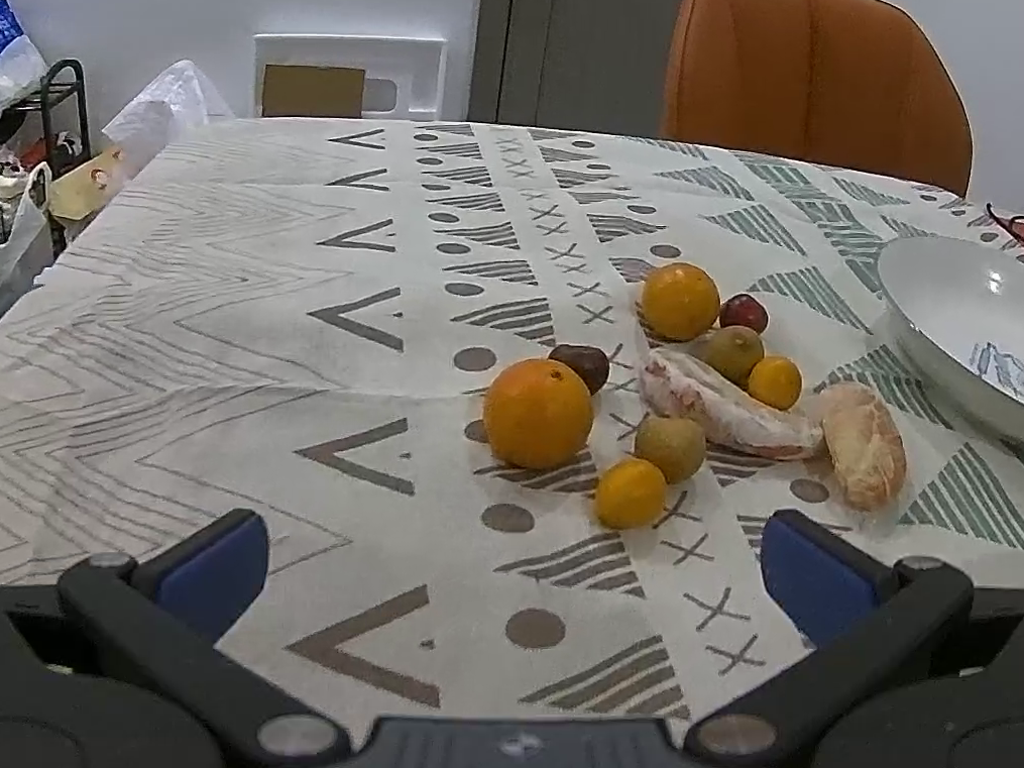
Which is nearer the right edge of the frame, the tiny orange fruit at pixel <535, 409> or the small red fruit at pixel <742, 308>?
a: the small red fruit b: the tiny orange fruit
a
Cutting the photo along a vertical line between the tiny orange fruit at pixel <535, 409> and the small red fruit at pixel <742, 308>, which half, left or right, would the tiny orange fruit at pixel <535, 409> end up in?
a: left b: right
a
